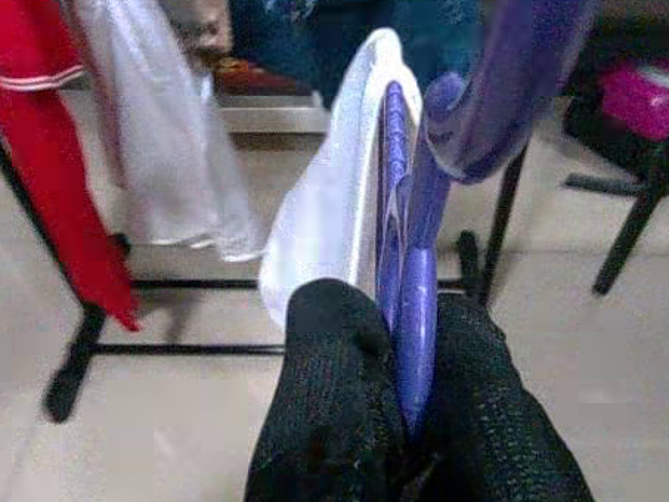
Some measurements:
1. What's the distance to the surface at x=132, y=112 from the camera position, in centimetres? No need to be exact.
62 centimetres
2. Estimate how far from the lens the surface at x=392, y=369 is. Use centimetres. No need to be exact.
7 centimetres
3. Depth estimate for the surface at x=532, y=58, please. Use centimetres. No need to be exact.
6 centimetres
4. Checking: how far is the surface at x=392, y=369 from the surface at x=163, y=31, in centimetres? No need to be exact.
56 centimetres
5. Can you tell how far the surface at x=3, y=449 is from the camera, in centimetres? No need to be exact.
86 centimetres
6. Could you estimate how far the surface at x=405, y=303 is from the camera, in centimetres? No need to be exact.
7 centimetres
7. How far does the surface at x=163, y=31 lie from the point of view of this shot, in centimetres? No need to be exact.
56 centimetres
